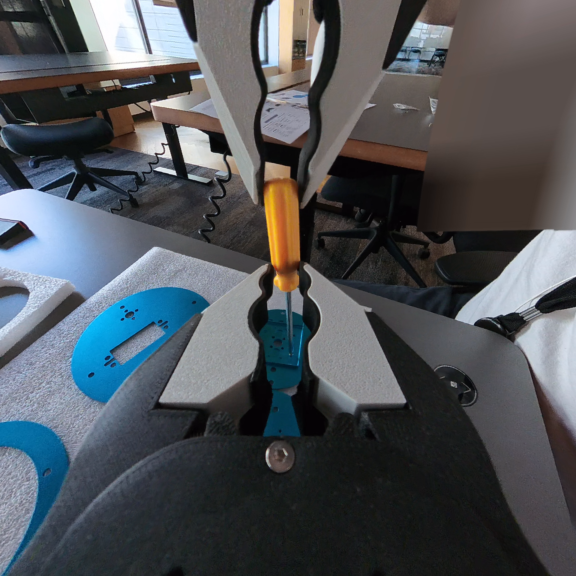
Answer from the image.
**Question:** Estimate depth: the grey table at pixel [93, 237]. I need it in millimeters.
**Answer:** ~332 millimetres

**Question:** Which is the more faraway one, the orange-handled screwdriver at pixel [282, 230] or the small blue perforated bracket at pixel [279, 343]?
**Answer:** The small blue perforated bracket

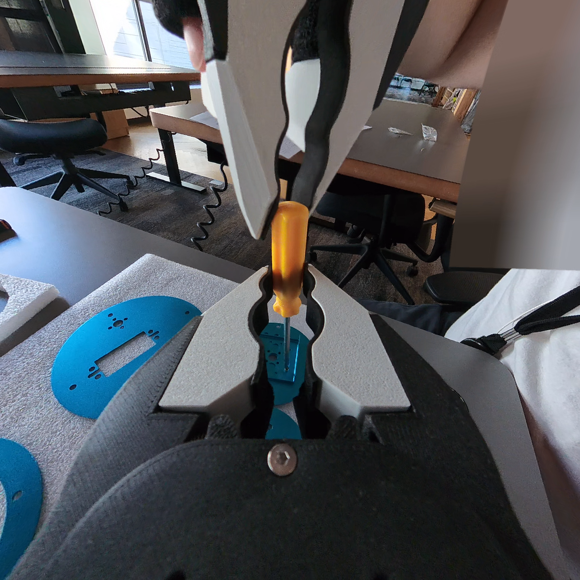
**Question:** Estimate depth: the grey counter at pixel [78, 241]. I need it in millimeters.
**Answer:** ~318 millimetres

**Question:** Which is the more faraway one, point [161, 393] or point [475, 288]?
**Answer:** Point [475, 288]

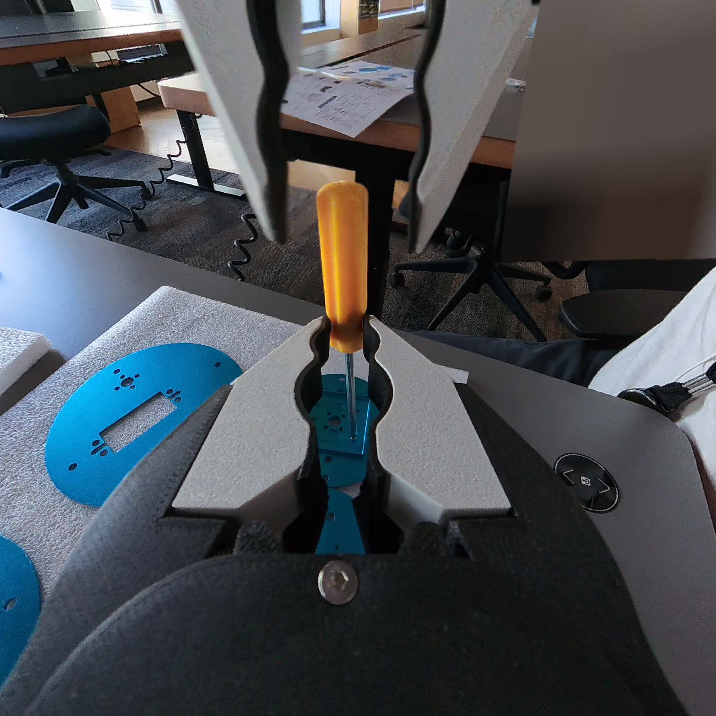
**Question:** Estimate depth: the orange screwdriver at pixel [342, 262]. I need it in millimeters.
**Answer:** ~120 millimetres

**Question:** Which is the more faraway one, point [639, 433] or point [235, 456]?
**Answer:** Point [639, 433]

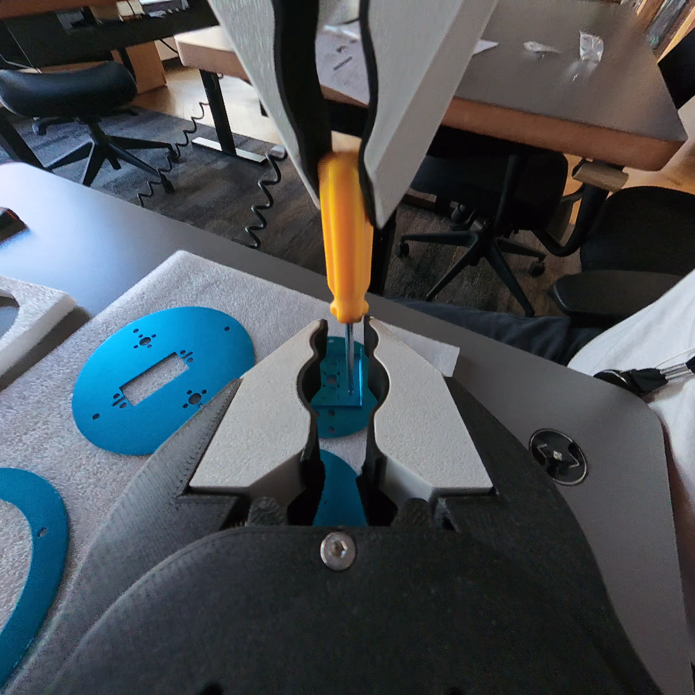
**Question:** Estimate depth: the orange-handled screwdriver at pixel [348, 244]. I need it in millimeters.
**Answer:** ~102 millimetres

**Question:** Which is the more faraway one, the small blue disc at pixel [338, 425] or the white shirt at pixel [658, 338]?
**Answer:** The white shirt

